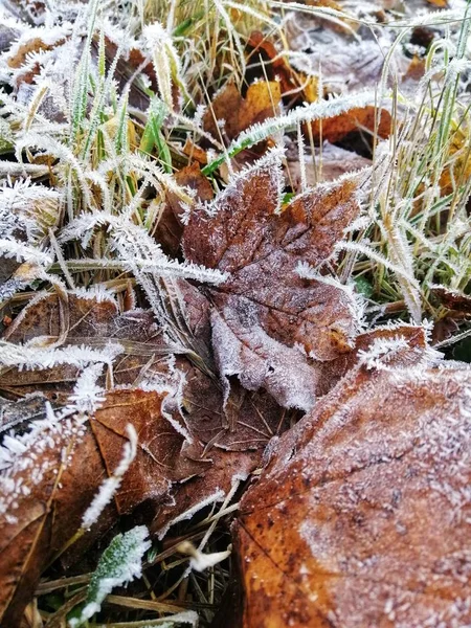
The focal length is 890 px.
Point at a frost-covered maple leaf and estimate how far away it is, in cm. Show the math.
Position in the image: (271, 281)
Endpoints: (263, 159), (288, 406)
Apparent size = √((288 − 263)² + (406 − 159)²) = 248 px
True size ≈ 9.0 cm
Distance = focal length × true size ÷ apparent size = 890 × 9.0 ÷ 248 = 32.3 cm
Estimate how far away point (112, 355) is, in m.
0.303
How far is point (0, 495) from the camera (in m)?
0.255
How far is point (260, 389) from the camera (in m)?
0.316
